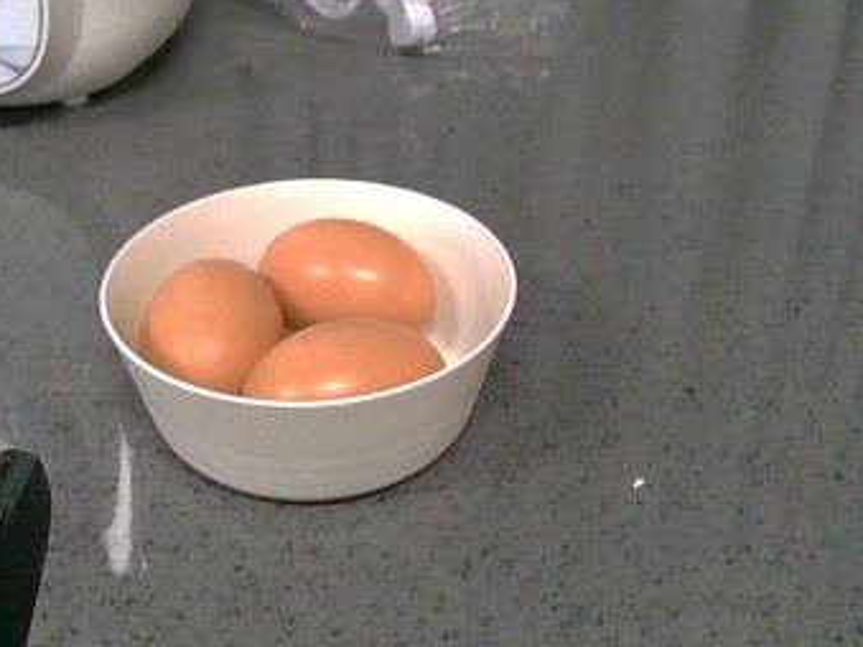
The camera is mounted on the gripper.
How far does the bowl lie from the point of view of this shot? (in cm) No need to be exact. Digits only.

26

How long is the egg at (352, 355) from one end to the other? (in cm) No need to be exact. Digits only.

5

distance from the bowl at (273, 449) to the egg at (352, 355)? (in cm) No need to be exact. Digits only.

3

